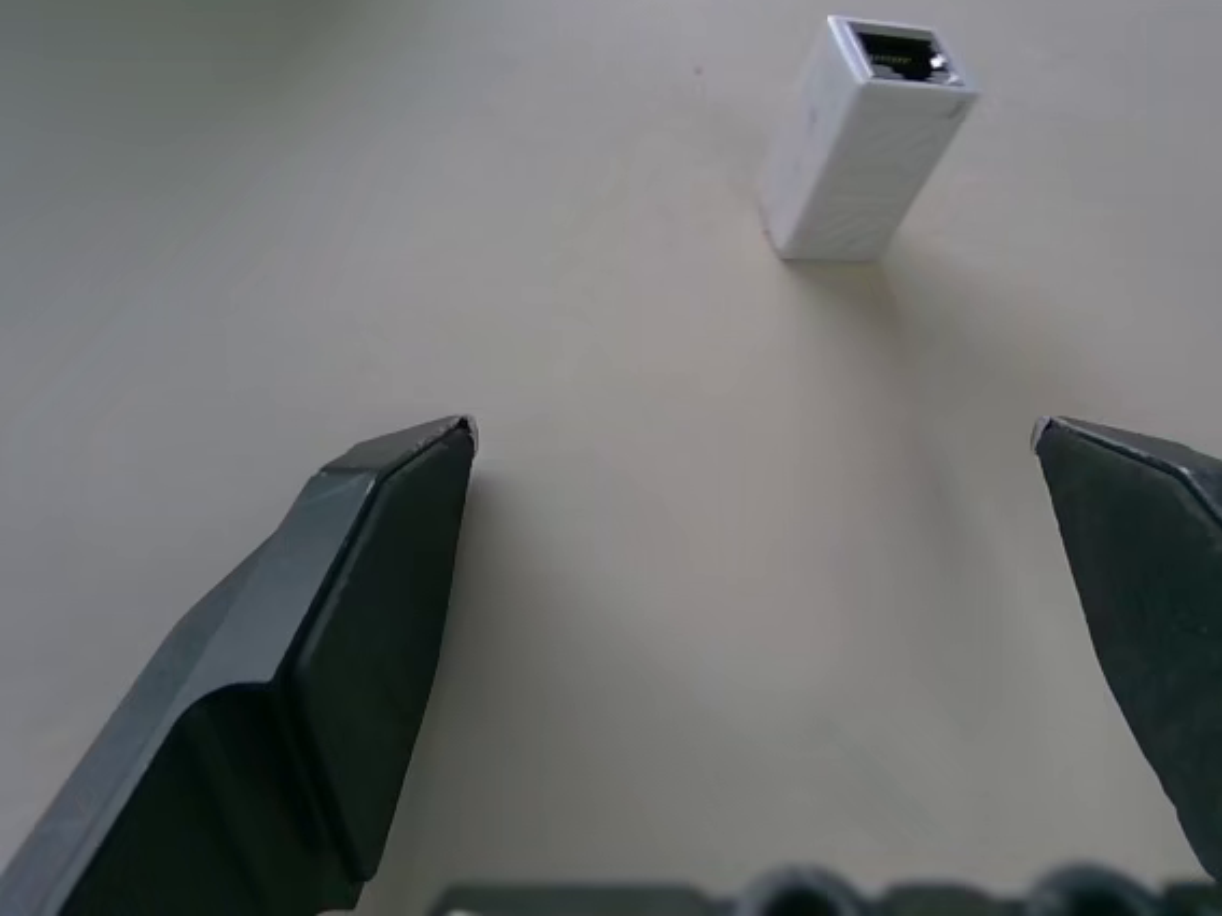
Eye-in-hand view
To grasp the boxy white coupler at (884, 98), what opening width is needed? Roughly is fine. Say it as you would aloud.
Answer: two centimetres
what length is the boxy white coupler at (884, 98)
Roughly is fine. Say it as you would aloud.
Answer: four centimetres
